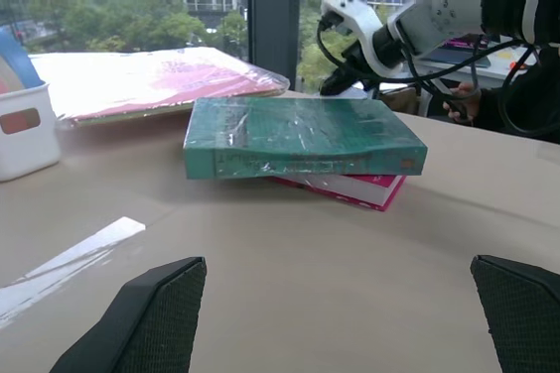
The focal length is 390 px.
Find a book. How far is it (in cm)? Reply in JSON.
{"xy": [240, 138], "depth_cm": 37.2}
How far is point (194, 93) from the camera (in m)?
0.532
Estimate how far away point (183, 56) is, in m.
0.669
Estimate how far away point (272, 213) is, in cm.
37.7
